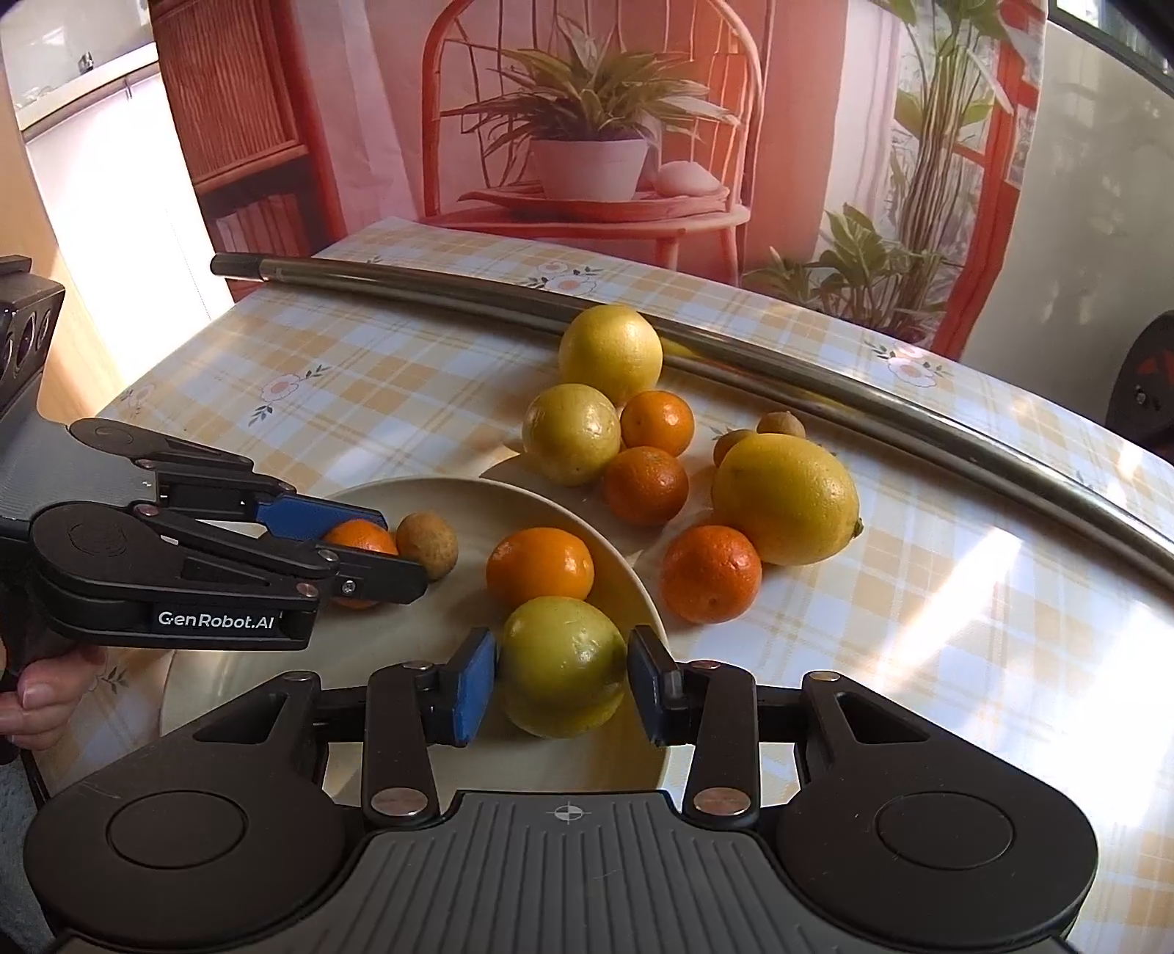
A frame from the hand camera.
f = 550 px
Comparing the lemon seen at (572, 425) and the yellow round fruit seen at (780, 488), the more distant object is the lemon.
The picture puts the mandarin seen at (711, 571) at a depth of 7.7 inches.
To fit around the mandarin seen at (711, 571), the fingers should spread 1.5 inches.
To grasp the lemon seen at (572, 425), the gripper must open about 1.8 inches.
